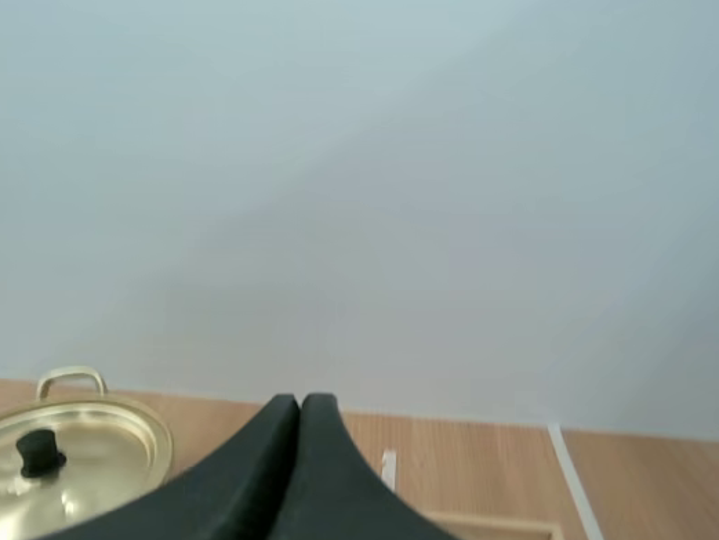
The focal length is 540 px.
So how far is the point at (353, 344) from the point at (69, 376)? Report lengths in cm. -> ~25.2 cm
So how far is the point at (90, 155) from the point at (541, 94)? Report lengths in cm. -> ~39.1 cm
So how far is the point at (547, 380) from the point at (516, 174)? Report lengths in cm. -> ~21.0 cm
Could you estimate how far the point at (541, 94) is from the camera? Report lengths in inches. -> 16.6 in, roughly.
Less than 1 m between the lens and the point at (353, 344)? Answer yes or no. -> yes
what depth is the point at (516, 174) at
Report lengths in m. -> Approximately 0.448 m.
